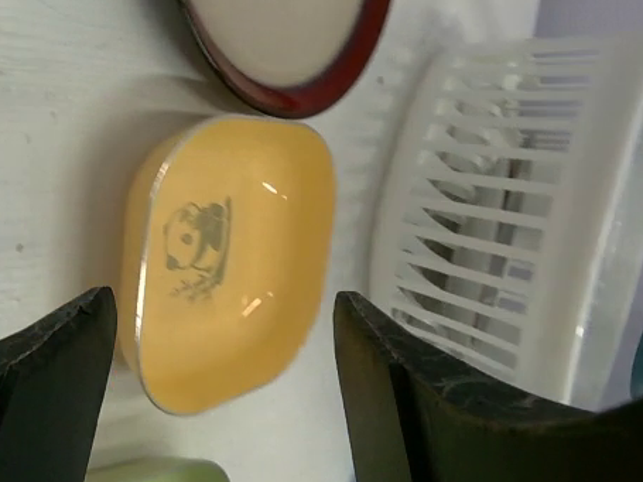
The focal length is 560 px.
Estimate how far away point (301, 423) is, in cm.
43.0
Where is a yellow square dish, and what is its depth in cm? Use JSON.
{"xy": [232, 200], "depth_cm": 30.5}
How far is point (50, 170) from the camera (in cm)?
22.1
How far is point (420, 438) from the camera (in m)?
0.08
